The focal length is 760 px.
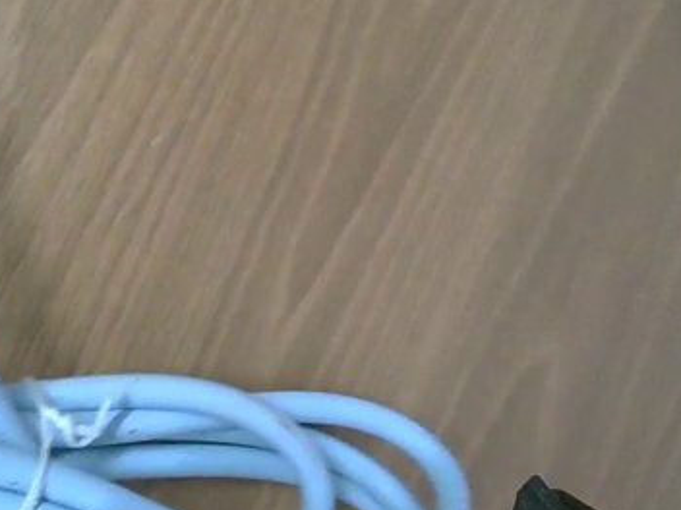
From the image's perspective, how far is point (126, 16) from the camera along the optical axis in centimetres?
16.0

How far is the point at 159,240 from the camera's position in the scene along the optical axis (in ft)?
0.543

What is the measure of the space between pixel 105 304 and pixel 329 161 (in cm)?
6.2

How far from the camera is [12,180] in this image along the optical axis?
15.3cm

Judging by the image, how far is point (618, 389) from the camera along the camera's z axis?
217mm

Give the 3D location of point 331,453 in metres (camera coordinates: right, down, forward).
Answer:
(-0.002, 0.046, 0.176)

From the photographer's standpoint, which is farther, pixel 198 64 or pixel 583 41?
pixel 583 41

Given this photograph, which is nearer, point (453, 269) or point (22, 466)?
point (22, 466)

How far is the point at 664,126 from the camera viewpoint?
21.8 cm

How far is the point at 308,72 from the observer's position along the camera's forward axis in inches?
6.97

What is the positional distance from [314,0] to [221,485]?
11.5 cm

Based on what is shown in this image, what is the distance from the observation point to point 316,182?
7.06 inches

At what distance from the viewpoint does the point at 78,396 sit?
0.147 m

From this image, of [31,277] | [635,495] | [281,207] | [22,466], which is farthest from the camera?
[635,495]

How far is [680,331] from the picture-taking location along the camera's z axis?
0.735ft

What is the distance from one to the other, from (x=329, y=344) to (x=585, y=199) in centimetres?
8.0

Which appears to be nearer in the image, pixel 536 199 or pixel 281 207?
pixel 281 207

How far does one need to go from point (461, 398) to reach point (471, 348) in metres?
0.013

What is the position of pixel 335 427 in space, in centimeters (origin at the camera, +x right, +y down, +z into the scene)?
(-0.1, 4.2, 18.4)

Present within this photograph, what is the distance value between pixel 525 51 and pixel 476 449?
0.102 meters

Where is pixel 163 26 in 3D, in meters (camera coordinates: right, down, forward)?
(-0.039, -0.050, 0.164)

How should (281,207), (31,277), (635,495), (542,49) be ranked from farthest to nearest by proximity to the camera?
1. (635,495)
2. (542,49)
3. (281,207)
4. (31,277)

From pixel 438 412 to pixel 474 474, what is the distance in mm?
21
